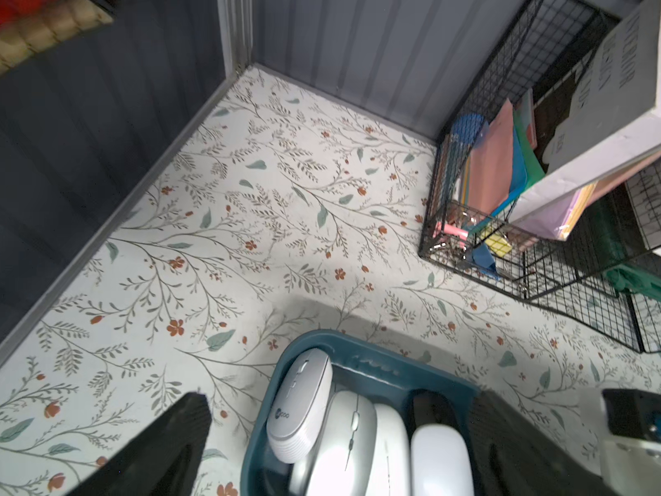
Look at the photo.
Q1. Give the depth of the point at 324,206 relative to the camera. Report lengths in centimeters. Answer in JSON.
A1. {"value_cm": 43.7}

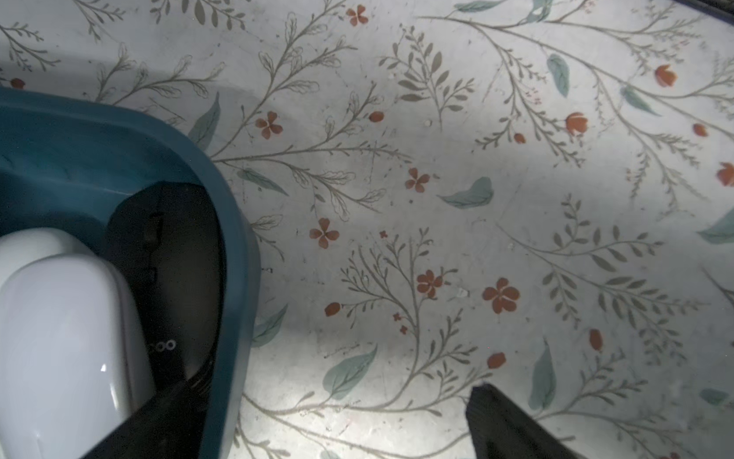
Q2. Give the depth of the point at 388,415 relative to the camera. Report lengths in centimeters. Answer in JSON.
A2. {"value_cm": 14.6}

